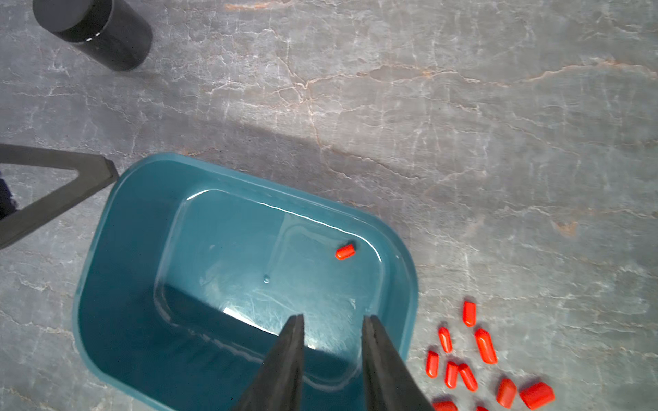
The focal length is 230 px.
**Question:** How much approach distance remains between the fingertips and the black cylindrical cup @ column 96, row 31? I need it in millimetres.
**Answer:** 190 millimetres

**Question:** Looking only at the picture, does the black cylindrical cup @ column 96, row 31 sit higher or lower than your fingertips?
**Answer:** higher

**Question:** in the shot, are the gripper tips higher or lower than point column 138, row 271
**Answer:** lower

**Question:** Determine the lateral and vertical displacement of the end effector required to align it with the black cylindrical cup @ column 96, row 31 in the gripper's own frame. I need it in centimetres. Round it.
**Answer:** left 22 centimetres / up 12 centimetres

